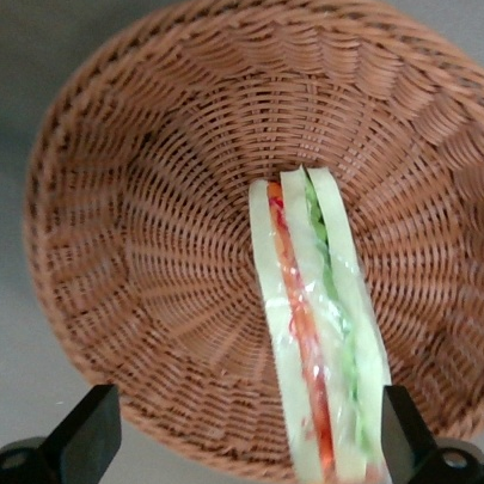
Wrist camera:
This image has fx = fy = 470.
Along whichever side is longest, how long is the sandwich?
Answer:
I make the sandwich about 15.1 cm.
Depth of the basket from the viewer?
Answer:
It's roughly 25.6 cm from the lens.
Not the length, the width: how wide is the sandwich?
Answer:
5.0 cm wide.
